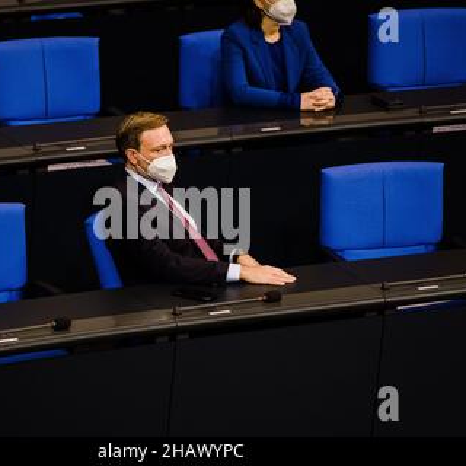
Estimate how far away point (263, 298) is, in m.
10.273
